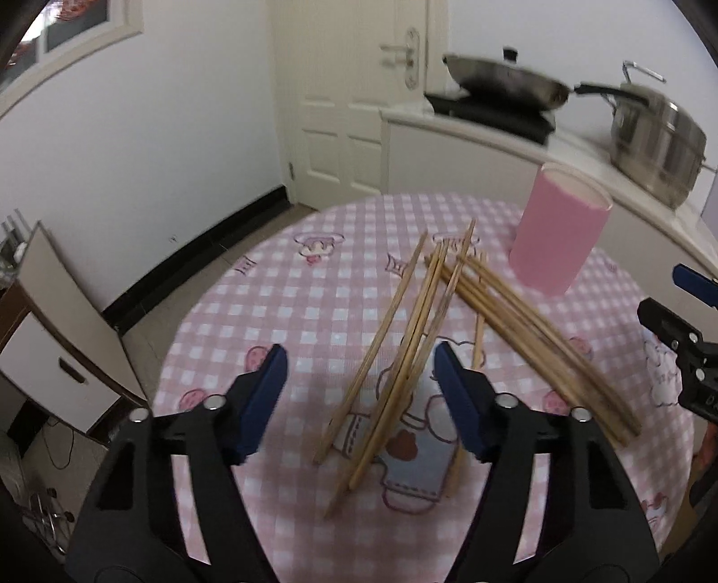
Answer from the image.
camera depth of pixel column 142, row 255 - 109.7 cm
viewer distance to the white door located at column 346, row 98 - 106.1 cm
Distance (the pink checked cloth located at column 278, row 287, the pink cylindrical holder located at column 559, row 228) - 25.9 cm
